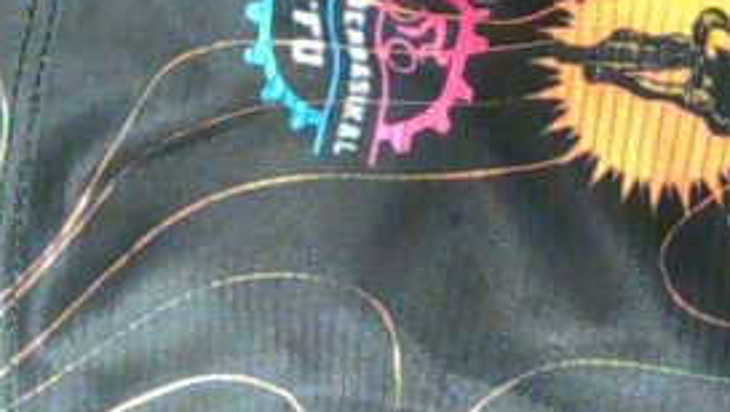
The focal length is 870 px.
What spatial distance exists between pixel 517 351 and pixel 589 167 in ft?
0.10

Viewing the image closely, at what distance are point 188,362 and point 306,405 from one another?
2.2 centimetres

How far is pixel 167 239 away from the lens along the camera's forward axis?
0.485ft

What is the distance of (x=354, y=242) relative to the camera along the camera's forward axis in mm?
142

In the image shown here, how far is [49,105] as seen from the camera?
0.15 metres

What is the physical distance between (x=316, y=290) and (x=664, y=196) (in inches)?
2.24

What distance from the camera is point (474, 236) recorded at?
0.14 m

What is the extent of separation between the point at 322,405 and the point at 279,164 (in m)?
0.04

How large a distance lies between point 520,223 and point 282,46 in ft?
0.16

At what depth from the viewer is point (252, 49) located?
0.15 metres

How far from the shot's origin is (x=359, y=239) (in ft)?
0.46

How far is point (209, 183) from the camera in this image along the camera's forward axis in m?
0.15

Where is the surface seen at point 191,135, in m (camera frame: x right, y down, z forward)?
(-0.029, -0.012, 0.150)

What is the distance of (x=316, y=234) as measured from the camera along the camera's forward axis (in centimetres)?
14.2

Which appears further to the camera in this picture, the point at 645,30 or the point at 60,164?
the point at 60,164

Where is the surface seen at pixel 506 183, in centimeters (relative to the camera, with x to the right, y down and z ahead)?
(2.2, -0.3, 13.6)

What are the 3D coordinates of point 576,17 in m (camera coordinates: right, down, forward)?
(0.033, -0.029, 0.136)

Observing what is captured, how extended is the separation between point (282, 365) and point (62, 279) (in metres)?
0.04

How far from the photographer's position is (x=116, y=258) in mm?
150
